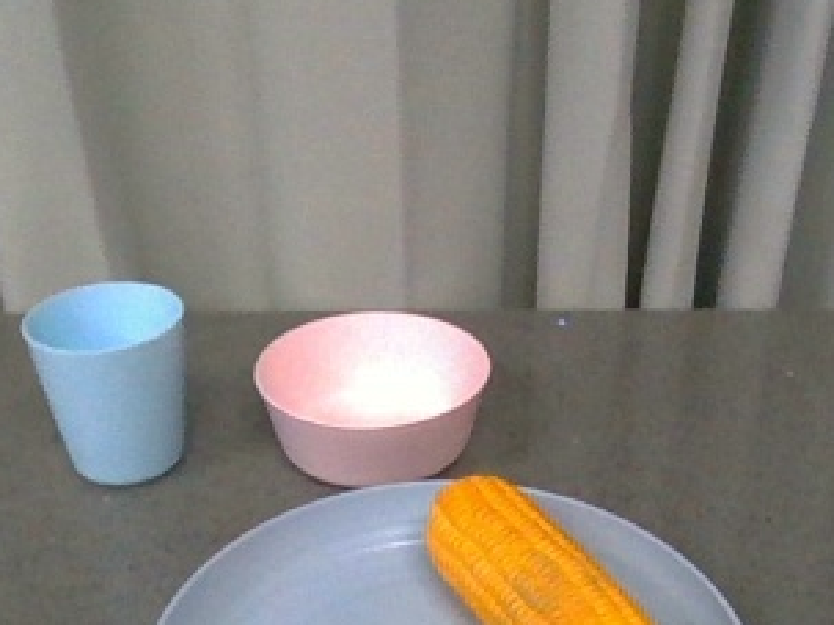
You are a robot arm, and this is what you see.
Question: Which way would a fan aimed from the corn at pixel (x=538, y=590) at the light blue cup at pixel (x=105, y=411) push the air, left or right as seen by the camera?
Answer: left

Question: Suppose the light blue cup at pixel (x=105, y=411) and the corn at pixel (x=538, y=590) switched positions. On which side of the corn at pixel (x=538, y=590) would the light blue cup at pixel (x=105, y=411) then be, left or right?
Answer: right

